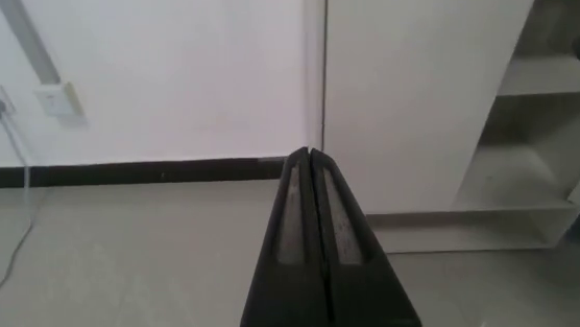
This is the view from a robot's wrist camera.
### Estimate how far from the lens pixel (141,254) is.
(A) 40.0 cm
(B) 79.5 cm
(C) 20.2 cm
(B) 79.5 cm

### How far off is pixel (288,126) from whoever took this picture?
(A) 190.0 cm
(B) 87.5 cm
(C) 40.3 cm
(B) 87.5 cm

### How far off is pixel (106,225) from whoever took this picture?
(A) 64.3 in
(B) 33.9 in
(B) 33.9 in

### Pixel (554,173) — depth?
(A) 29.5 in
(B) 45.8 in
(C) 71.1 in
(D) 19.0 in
(A) 29.5 in

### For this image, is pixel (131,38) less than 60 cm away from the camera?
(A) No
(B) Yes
(A) No

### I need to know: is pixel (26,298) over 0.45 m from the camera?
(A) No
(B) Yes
(B) Yes

